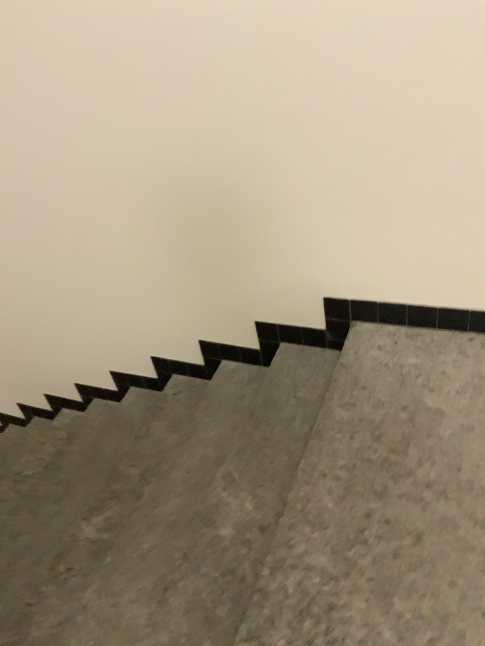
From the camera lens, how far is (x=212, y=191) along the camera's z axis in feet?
6.15

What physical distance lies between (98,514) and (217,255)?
3.63 ft

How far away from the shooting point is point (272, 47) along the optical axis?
4.89ft

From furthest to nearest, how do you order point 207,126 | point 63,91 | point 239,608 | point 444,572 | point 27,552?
point 27,552
point 63,91
point 207,126
point 239,608
point 444,572

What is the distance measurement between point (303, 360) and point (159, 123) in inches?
38.7

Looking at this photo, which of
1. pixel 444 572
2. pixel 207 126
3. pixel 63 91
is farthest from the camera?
pixel 63 91

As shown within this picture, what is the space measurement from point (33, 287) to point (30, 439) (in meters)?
1.08

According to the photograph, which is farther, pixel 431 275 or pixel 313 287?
pixel 313 287

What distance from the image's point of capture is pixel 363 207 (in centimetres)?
170

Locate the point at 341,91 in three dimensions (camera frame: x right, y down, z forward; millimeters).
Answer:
(276, -624, 1495)

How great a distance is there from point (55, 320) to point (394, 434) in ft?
6.03

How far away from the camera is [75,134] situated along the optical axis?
6.34 ft

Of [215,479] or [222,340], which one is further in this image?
[222,340]

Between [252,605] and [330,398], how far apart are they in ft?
2.10

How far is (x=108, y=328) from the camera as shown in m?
2.61

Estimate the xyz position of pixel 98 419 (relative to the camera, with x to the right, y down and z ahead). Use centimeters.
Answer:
(-76, 55, 289)

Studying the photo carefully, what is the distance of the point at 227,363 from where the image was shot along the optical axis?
2381 millimetres

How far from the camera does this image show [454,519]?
52.2 inches

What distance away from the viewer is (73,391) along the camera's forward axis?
3102mm

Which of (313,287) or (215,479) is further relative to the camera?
(313,287)

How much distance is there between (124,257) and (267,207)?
73 cm

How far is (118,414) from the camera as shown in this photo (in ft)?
9.14

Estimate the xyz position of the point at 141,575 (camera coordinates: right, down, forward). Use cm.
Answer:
(-31, 79, 165)
